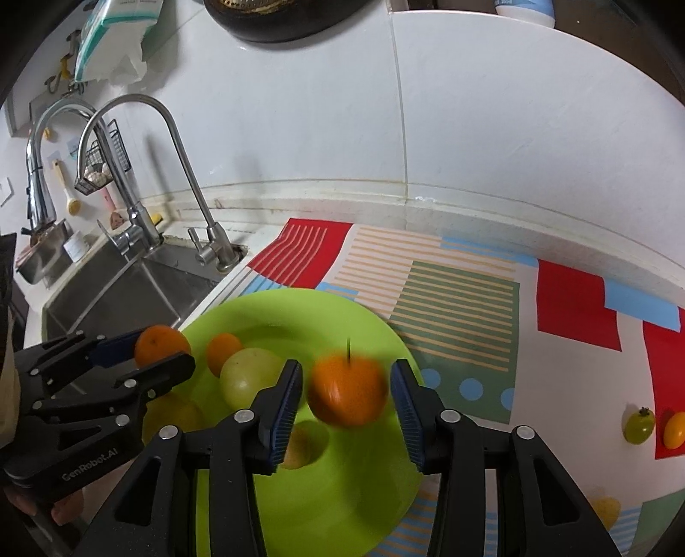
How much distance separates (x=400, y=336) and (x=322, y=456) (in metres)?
0.10

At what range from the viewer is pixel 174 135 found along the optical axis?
20.2 centimetres

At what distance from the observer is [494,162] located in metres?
0.19

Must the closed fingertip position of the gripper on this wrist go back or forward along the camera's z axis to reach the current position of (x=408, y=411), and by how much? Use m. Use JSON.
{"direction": "back", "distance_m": 0.049}

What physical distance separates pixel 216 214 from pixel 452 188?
14.45 inches

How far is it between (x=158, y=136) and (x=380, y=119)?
0.43 meters

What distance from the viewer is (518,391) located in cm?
14.6

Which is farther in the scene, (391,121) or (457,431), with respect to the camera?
(391,121)

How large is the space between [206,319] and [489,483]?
0.816 ft

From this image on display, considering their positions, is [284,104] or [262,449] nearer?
[262,449]

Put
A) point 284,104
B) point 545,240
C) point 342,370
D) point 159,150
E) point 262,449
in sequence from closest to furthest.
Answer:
point 262,449, point 342,370, point 545,240, point 284,104, point 159,150

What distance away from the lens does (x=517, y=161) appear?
7.15 inches

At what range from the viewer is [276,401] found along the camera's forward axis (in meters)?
0.08

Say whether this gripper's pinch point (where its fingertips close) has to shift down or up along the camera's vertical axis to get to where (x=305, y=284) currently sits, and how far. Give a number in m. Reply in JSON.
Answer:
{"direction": "up", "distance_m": 0.047}

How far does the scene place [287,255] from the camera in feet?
0.93

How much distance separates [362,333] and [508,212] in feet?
0.62

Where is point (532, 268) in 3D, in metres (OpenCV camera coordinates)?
(0.180, -0.026, 0.209)

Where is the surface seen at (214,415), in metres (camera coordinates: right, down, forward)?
(-0.096, 0.088, 0.160)

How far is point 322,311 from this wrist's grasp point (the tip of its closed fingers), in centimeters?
8.0

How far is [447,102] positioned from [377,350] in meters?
0.22

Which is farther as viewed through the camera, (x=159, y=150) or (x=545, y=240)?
(x=159, y=150)

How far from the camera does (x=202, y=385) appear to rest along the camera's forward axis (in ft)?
0.58

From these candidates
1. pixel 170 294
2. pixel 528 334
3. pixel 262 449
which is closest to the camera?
pixel 262 449

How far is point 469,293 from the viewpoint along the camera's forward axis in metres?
0.21

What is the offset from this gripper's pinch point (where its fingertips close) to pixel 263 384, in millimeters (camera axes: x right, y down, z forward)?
(-47, 13, 7)

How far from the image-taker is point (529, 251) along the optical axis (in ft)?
0.71

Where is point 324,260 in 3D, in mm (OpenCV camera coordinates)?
(-22, -36, 272)
